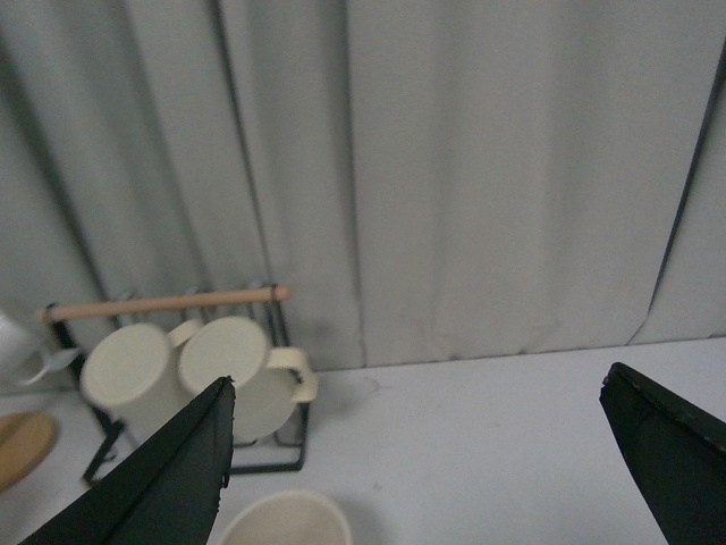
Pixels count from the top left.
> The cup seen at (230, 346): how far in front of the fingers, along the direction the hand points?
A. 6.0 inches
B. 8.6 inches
B.
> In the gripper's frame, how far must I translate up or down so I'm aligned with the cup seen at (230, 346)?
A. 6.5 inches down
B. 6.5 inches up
A.
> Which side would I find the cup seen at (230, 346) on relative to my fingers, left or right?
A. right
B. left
B.
